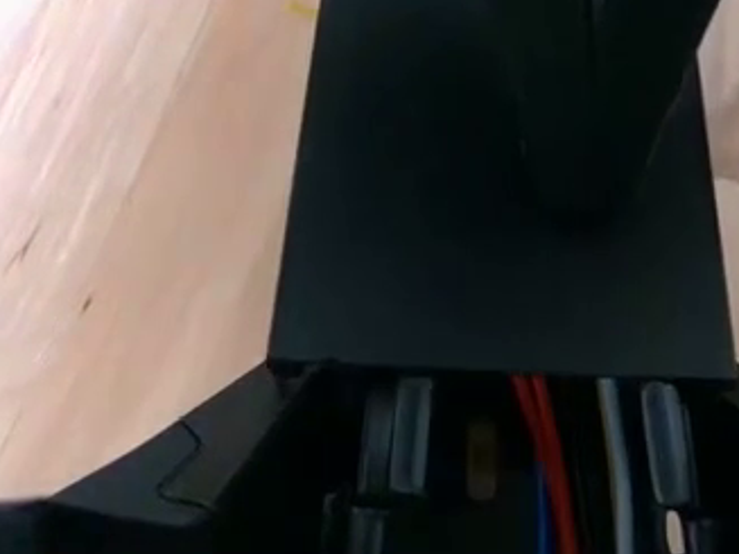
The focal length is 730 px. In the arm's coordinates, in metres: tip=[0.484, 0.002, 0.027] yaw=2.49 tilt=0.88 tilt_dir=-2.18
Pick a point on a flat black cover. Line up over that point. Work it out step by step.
Flat black cover: pixel (475, 258)
Spot straight below the gripper: (503, 371)
Offset right in the image ≈ -0.004 m
Offset up in the image ≈ 0.005 m
Image right, in the arm's axes = (cos(yaw), sin(yaw)) = (cos(2.49), sin(2.49)) = (-0.795, 0.606)
Image up, in the arm's axes = (-sin(yaw), cos(yaw)) = (-0.606, -0.795)
Move = offset right * image right + offset up * image up = -0.004 * (-0.795, 0.606) + 0.005 * (-0.606, -0.795) = (0.000, -0.006) m
New position = tip + move = (0.484, 0.002) + (0.000, -0.006) = (0.484, -0.004) m
Length of the move = sqrt(0.000^2 + (-0.006)^2) = 0.006 m
Lined up already (within 0.02 m)? 0.006 < 0.02, so yes
